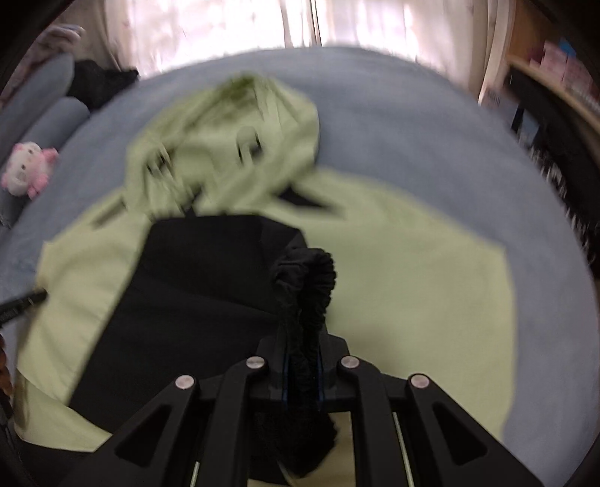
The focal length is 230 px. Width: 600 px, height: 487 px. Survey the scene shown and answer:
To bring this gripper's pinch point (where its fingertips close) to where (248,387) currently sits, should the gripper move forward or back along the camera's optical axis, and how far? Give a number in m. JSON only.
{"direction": "back", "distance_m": 0.063}

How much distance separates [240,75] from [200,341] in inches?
15.73

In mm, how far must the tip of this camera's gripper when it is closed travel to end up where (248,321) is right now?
35

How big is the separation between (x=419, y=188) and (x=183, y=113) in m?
0.342

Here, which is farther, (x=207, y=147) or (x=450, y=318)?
(x=207, y=147)

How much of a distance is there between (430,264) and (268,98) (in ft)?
1.084

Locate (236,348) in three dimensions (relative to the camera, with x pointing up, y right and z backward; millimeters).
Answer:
(-55, -39, -125)

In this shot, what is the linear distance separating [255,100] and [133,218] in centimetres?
26.3

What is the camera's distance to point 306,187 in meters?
0.203

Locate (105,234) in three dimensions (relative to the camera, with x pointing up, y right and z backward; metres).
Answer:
(0.024, -0.212, -0.179)

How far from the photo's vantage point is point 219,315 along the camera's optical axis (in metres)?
0.138

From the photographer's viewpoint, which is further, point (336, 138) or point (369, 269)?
point (336, 138)

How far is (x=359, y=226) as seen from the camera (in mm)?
180

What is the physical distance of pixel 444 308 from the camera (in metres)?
0.144

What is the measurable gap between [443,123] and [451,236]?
262 mm

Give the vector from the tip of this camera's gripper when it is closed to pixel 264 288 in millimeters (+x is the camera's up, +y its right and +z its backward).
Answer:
(16, -26, -20)

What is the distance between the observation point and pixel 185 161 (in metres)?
0.230

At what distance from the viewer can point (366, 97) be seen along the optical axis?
319 millimetres

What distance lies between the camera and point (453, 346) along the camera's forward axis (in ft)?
0.416

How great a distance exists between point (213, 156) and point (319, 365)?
23.8 cm

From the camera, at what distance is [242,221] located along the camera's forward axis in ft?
0.582

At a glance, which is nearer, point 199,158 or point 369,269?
point 369,269

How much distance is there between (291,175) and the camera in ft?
0.654

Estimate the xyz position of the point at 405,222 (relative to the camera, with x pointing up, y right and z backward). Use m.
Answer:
(0.031, 0.092, -0.186)

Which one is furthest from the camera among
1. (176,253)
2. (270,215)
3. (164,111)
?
(164,111)

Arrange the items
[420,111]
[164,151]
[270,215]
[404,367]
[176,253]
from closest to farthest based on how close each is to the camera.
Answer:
[404,367] → [176,253] → [270,215] → [164,151] → [420,111]

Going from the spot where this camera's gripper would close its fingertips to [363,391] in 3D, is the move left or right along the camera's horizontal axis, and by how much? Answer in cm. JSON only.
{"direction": "right", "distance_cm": 1.8}
